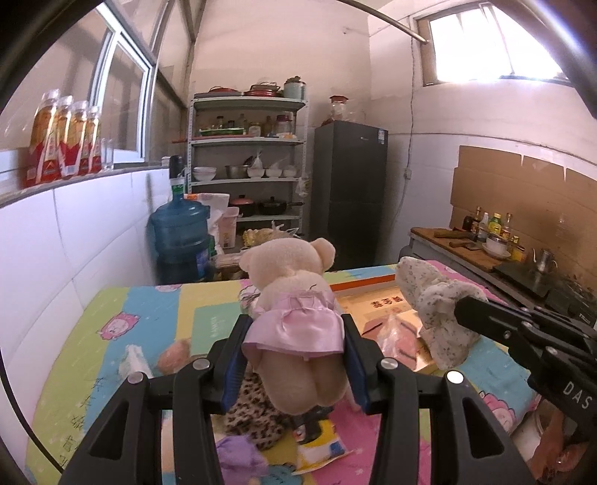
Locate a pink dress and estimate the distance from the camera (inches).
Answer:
x=295, y=299, 4.3 in
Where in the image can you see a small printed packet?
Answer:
x=321, y=448
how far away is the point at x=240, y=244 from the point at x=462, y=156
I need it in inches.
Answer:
69.1 in
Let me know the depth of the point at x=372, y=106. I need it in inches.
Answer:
81.8 in
